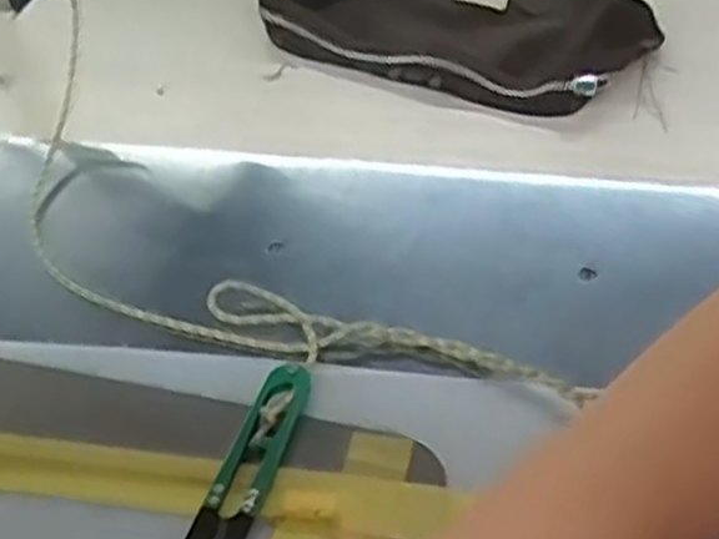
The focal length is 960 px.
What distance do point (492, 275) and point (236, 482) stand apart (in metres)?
0.162

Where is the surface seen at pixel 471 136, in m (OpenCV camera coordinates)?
(0.065, -0.077, 0.562)

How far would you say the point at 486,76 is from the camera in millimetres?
581

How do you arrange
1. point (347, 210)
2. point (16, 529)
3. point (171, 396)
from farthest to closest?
point (347, 210)
point (171, 396)
point (16, 529)

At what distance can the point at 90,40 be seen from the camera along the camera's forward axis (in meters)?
0.654

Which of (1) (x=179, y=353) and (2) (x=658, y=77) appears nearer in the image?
(1) (x=179, y=353)

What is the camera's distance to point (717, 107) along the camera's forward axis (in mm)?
549

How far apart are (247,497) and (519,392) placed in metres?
0.117

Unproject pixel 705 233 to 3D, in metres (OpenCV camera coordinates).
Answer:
(0.172, -0.018, 0.470)

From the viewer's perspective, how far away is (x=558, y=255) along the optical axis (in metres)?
0.454

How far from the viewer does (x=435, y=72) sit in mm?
586

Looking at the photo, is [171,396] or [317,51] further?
[317,51]

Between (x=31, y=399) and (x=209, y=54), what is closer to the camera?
(x=31, y=399)

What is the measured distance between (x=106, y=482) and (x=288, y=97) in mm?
303

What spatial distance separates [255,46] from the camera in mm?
636

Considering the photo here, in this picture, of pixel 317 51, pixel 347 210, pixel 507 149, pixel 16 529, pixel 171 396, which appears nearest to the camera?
pixel 16 529

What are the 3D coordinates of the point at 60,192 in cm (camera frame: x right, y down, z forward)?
(-15.0, -3.8, 50.1)

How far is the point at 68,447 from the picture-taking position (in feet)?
1.270

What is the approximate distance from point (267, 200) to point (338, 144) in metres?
0.106

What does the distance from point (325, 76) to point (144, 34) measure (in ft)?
0.424

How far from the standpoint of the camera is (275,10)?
646mm

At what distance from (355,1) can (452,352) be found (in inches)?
13.01

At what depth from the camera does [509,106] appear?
56.5 centimetres
